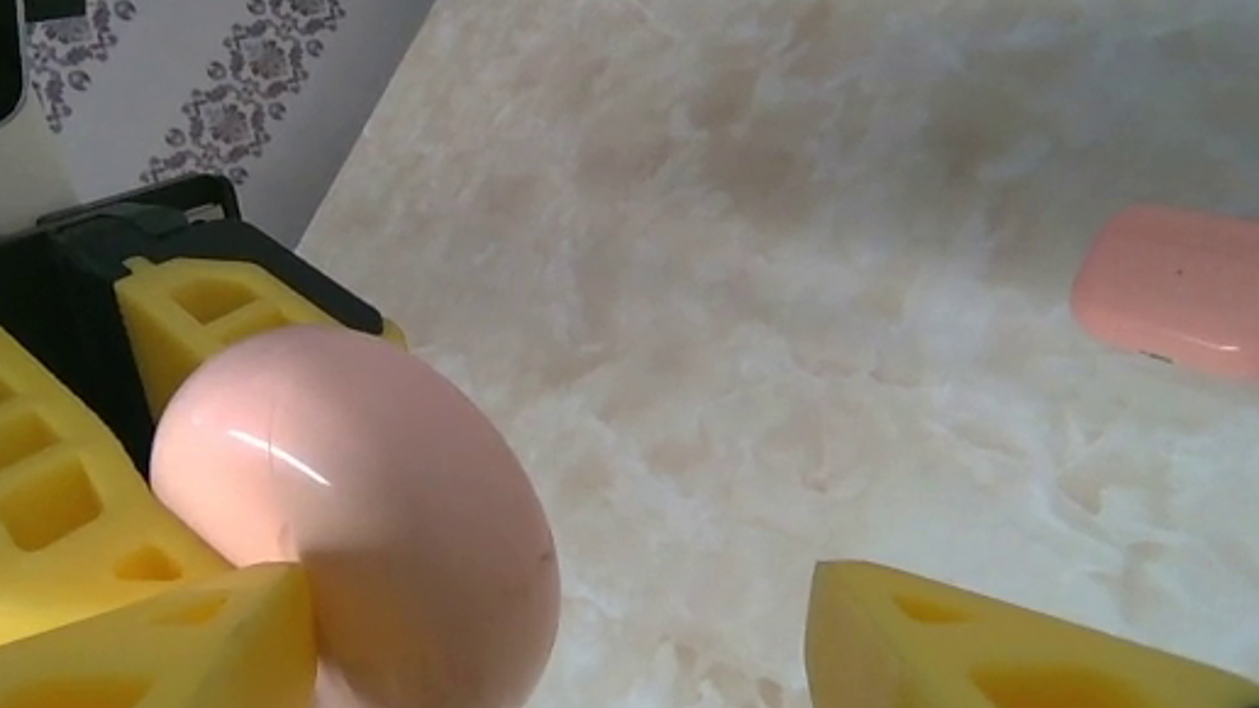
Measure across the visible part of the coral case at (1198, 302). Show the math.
Actual span ≈ 4.4 cm
Endpoints: (1186, 367), (1216, 216)
Span in pixels = √((1216 - 1186)² + (367 - 216)²) = 154 px
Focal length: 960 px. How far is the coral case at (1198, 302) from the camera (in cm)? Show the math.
Distance from the camera = focal length × actual span / span in pixels = 960 × 4.4 / 154 = 27.4 cm
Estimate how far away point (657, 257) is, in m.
0.45
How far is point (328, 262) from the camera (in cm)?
66.8
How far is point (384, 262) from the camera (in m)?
0.61
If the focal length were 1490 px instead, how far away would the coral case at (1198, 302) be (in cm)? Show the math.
Distance from the camera = focal length × actual span / span in pixels = 1490 × 4.4 / 154 = 42.6 cm
